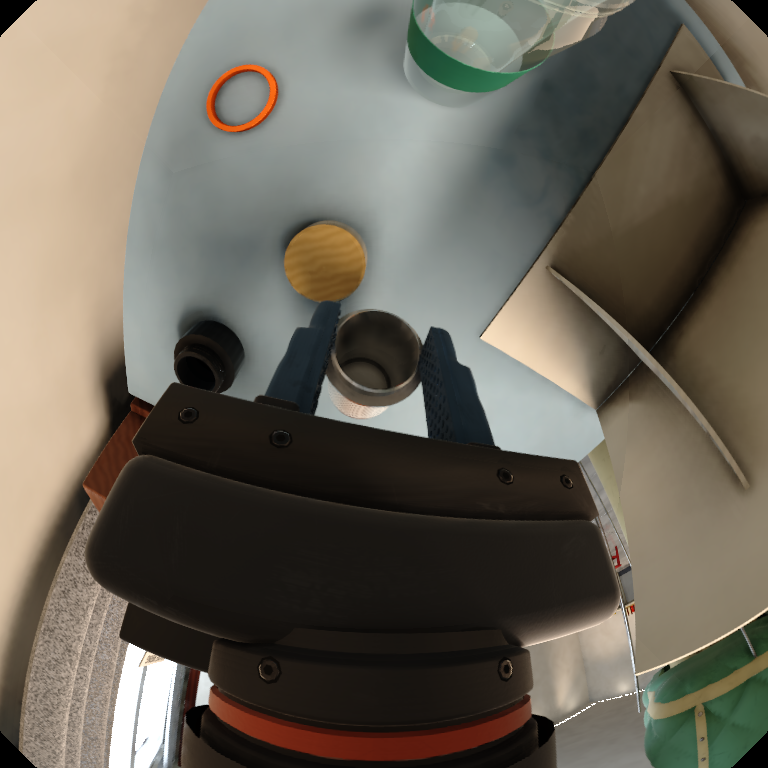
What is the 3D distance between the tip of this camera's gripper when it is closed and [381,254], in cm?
9.9

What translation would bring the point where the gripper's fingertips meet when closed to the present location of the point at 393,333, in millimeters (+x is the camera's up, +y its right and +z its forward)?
(2, 6, 21)

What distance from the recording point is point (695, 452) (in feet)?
0.417

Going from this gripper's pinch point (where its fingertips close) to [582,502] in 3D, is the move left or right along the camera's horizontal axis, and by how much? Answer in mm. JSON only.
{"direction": "right", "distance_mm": 52}

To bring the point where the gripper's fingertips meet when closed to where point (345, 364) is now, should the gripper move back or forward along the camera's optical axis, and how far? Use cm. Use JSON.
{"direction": "forward", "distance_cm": 6.0}

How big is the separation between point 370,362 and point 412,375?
70 mm

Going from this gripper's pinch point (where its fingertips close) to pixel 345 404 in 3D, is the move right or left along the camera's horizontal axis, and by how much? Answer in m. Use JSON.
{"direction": "left", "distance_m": 0.021}

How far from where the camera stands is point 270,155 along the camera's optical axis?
17.0 cm

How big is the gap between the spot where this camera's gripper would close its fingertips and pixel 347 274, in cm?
7.8

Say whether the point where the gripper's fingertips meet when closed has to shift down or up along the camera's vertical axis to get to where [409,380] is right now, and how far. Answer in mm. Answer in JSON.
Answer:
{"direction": "down", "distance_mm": 24}

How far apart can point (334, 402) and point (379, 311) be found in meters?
0.067

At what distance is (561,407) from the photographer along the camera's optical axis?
1.024 feet

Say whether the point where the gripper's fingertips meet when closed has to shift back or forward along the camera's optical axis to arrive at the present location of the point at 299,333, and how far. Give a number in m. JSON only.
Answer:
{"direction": "back", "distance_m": 0.039}

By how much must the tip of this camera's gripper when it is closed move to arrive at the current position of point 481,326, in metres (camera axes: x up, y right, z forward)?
(0.024, 0.084, 0.104)

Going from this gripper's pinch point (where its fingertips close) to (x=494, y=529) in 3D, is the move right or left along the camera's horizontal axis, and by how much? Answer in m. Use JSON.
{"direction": "right", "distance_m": 0.023}

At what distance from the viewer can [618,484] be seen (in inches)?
7.51

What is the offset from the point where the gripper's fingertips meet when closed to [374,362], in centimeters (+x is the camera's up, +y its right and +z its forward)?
(-1.1, -0.5, 6.4)

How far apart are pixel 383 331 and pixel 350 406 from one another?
0.046 meters

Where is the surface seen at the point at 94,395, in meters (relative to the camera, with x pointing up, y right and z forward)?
(-0.019, -0.484, 0.363)

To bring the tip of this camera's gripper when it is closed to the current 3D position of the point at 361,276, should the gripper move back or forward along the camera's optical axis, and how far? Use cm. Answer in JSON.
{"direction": "forward", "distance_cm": 5.6}
